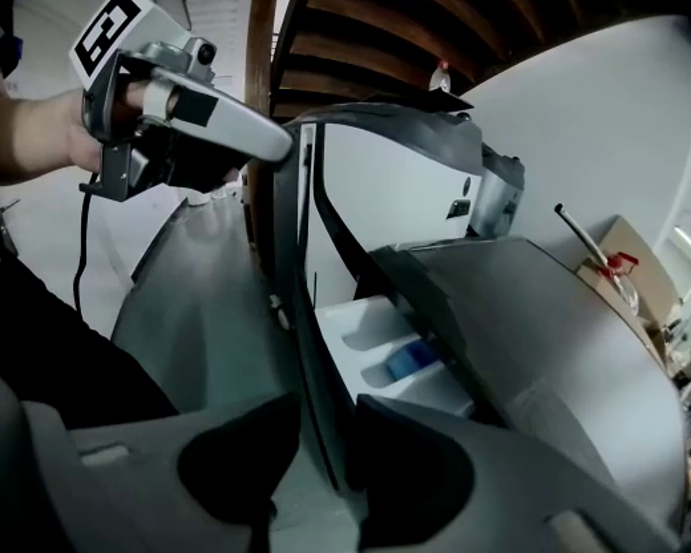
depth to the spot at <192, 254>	166.4 centimetres
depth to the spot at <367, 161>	41.3 centimetres
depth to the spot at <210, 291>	131.7 centimetres
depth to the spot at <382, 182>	42.1 centimetres
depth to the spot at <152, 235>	162.7 centimetres
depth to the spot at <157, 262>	148.4 centimetres
